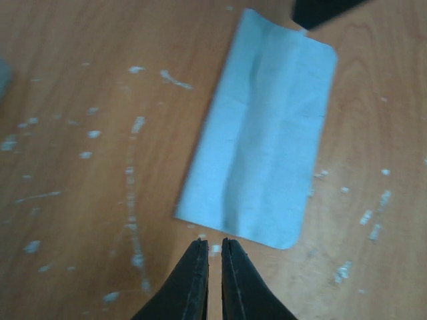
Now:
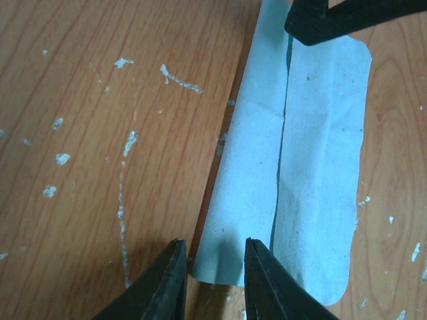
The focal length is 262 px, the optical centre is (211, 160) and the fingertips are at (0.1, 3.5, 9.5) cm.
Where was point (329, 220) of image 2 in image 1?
[287, 186]
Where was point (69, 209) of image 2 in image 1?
[96, 167]
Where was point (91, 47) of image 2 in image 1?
[115, 59]
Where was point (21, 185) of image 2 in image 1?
[67, 150]
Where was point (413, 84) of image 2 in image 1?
[378, 79]
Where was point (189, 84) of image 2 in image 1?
[182, 83]
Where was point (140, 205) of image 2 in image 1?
[143, 166]
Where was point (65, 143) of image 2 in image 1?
[96, 124]
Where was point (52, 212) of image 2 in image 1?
[85, 169]
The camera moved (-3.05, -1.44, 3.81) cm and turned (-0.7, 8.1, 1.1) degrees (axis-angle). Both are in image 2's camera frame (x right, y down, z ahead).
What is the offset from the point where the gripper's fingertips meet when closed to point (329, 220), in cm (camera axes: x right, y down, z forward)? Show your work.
Match in image 1: (287, 186)
Lens distortion: small
Without the rotation = (287, 186) rotated by (0.7, -8.1, -1.1) degrees = (249, 181)
Shift in x = 249 - 329 = -80 px
Pixels from centre = 249 - 211 = 38 px
Depth = (focal length * move right - pixels from centre * move ahead) / shift = (262 * (-3.05) - 38 * 3.81) / (-80) = (-799.1 - 144.78) / (-80) = -943.88 / (-80) = 11.8 cm
Right of the camera = (x - centre x) * depth / focal length = (329 - 211) * 11.8 / 262 = 5.3 cm
Down from the camera = (y - centre y) * depth / focal length = (220 - 160) * 11.8 / 262 = 2.7 cm
From the fingertips = (right, down, depth) - fingertips = (5.3, 2.7, 11.8) - (0.1, 3.5, 9.5) = (5.2, -0.8, 2.3) cm
Is that point where the fingertips would close? no
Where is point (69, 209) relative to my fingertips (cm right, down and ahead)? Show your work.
Match in image 1: (96, 167)
Lens distortion: small
Without the rotation = (96, 167) rotated by (0.7, -8.1, -1.1) degrees = (49, 167)
Shift in y = 167 - 209 = -42 px
Pixels from centre = 167 - 160 = 7 px
Depth = (focal length * move down - pixels from centre * move ahead) / shift = (262 * (-1.44) - 7 * 3.81) / (-42) = (-377.28 - 26.67) / (-42) = -403.95 / (-42) = 9.6 cm
Right of the camera = (x - centre x) * depth / focal length = (69 - 211) * 9.6 / 262 = -5.2 cm
Down from the camera = (y - centre y) * depth / focal length = (209 - 160) * 9.6 / 262 = 1.8 cm
From the fingertips = (right, down, depth) - fingertips = (-5.2, 1.8, 9.6) - (0.1, 3.5, 9.5) = (-5.3, -1.7, 0.1) cm
Is that point where the fingertips would close? no
